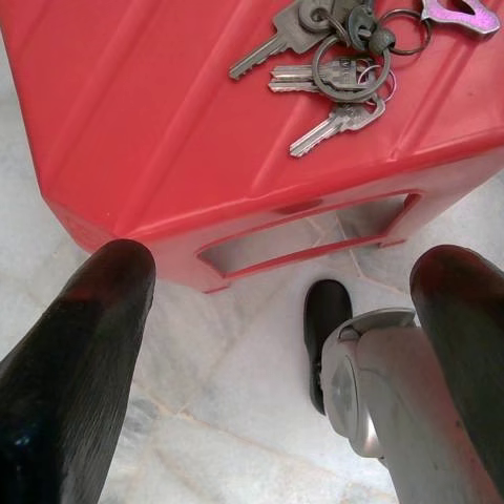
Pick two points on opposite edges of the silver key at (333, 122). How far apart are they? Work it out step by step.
Real span ≈ 4.4 cm
Opposite edges: (297, 139), (384, 101)
Span in pixels = √((384 - 297)² + (139 - 101)²) = 95 px
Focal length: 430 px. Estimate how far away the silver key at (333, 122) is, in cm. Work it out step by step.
Depth = focal length · real span / span in pixels = 430 · 4.4 / 95 = 19.9 cm
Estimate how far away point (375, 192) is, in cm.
24.0
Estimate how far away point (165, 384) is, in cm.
64.5
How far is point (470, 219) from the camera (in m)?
0.624
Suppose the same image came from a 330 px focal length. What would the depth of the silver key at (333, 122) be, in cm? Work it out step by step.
Depth = focal length · real span / span in pixels = 330 · 4.4 / 95 = 15.3 cm
